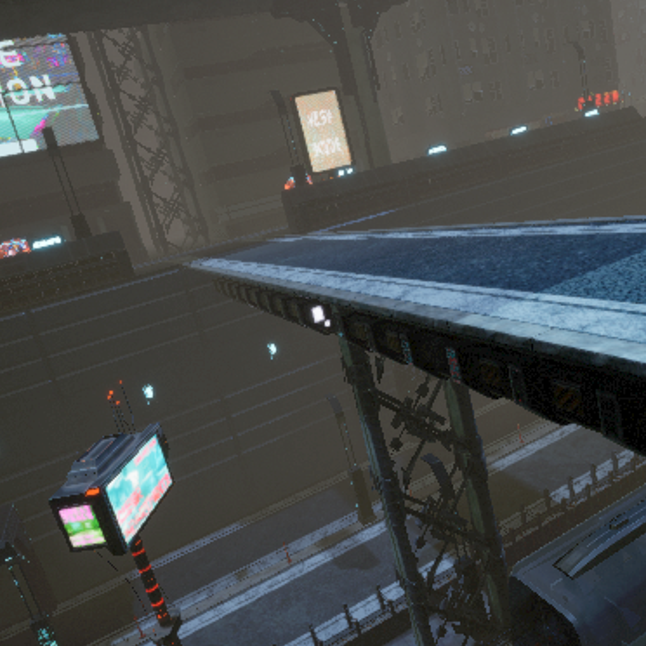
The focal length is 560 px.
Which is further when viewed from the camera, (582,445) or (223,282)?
(582,445)

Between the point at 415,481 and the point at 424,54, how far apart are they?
104 ft

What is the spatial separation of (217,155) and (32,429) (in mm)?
19198

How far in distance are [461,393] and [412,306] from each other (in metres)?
7.99

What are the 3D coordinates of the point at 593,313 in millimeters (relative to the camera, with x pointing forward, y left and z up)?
(4955, -2480, 91)

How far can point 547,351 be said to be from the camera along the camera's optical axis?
14.9 feet

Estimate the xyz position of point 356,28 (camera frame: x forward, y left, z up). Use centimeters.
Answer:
(2844, -181, 1523)

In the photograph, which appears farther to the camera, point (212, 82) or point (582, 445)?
point (212, 82)

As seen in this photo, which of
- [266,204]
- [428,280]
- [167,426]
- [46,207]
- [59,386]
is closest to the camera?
[428,280]

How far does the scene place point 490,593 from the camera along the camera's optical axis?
52.7 feet

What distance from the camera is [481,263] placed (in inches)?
331

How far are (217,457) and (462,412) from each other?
1450 centimetres

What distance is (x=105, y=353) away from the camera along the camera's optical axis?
76.1 feet

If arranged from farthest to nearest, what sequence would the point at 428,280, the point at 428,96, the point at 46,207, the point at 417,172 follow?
1. the point at 428,96
2. the point at 46,207
3. the point at 417,172
4. the point at 428,280

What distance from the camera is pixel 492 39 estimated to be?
4140 centimetres

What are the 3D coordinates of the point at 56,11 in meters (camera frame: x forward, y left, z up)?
(23.31, 10.89, 12.84)

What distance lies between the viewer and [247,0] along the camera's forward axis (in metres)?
26.9

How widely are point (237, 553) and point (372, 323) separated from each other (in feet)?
57.1

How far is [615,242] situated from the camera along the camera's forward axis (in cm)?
750

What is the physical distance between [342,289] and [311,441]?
19.2 m

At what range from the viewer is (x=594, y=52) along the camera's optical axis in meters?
43.2

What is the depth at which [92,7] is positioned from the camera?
78.0 feet

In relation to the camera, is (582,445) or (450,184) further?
(450,184)
